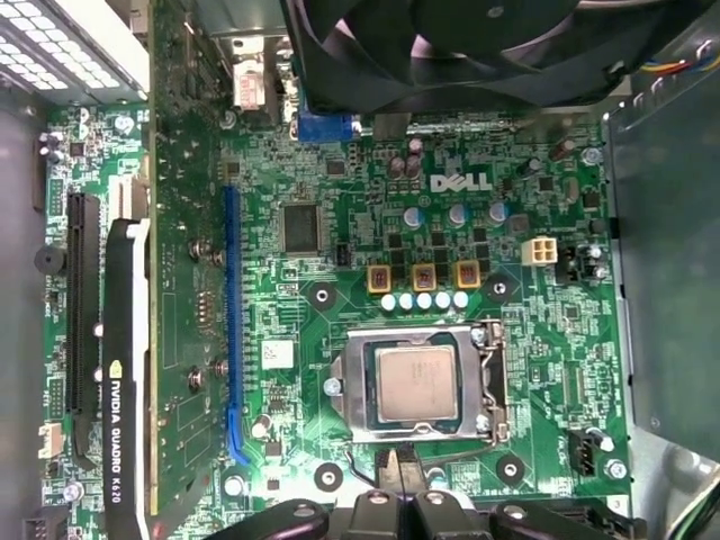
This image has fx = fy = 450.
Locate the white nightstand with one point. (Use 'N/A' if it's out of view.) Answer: N/A
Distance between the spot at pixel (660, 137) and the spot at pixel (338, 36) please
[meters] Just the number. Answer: 0.132
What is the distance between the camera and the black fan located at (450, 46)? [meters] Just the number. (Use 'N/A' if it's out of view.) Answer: 0.108
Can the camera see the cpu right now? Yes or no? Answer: yes
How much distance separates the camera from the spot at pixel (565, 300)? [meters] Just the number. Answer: 0.189
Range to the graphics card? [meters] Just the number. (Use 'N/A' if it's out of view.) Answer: 0.117
